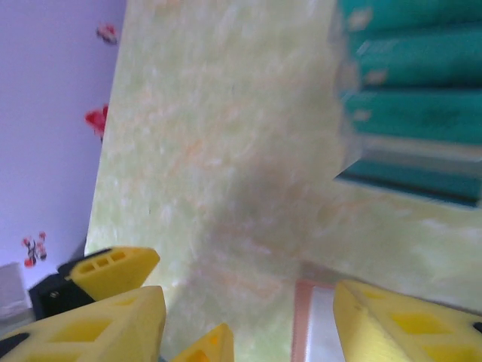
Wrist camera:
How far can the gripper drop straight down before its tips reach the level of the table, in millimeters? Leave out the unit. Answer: 180
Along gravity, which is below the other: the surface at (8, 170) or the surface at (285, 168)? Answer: surface at (285, 168)
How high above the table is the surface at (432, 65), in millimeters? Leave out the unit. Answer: 78
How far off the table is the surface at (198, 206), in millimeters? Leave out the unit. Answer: 0
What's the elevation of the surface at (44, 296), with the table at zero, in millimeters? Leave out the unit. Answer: 183
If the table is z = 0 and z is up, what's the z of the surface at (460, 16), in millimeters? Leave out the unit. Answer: 88
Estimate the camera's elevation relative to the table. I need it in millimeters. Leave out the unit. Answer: 257
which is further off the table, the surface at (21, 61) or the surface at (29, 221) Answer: surface at (21, 61)
